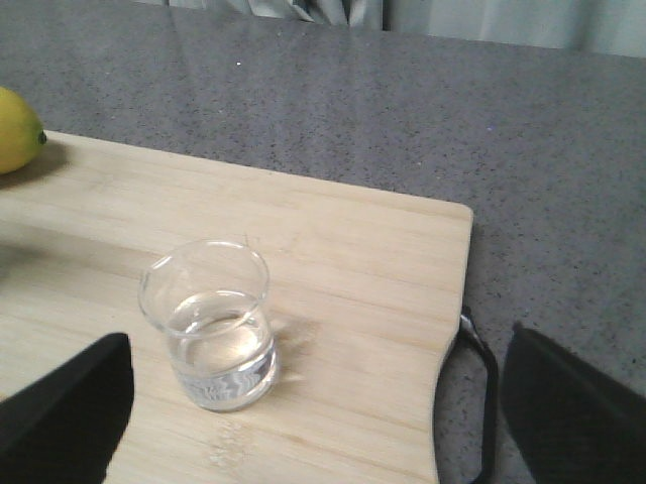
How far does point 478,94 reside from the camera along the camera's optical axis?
0.46 metres

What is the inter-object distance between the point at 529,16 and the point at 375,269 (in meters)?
0.41

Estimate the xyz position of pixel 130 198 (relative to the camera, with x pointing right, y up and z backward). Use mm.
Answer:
(-128, 22, -325)

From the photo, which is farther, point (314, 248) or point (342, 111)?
point (342, 111)

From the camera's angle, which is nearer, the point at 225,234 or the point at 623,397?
the point at 623,397

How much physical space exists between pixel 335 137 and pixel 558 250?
0.634 feet

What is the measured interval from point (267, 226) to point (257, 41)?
1.110ft

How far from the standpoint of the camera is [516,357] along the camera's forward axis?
0.366 feet

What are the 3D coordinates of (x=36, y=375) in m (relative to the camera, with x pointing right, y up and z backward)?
(-0.133, -0.066, -0.229)

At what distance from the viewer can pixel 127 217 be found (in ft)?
1.02

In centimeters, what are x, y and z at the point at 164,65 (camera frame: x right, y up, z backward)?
(-16.9, 17.3, -51.7)

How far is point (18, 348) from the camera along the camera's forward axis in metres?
0.24

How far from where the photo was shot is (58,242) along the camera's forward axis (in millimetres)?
295

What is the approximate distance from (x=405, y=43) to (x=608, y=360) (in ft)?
1.35

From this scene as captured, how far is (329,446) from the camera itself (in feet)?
0.66

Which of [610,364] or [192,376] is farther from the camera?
[610,364]

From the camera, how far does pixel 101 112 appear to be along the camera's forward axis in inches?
17.54

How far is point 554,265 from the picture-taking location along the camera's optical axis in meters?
0.30

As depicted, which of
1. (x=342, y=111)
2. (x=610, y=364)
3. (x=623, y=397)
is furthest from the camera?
(x=342, y=111)

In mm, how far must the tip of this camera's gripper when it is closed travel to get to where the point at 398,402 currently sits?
111

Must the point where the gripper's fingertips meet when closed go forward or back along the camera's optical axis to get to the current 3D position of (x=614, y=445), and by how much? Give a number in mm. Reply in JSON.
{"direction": "back", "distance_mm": 38}

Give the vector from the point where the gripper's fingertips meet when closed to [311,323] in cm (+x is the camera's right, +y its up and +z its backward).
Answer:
(-0.8, -1.4, -13.0)

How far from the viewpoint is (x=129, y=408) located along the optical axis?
0.372ft

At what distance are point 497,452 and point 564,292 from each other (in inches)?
4.33

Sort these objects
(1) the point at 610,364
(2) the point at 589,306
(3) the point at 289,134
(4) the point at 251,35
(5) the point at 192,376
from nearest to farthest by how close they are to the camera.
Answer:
1. (5) the point at 192,376
2. (1) the point at 610,364
3. (2) the point at 589,306
4. (3) the point at 289,134
5. (4) the point at 251,35

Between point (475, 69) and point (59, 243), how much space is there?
41.2 cm

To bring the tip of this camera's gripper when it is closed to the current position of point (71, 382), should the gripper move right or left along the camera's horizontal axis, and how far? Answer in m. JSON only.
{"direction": "left", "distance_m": 0.046}
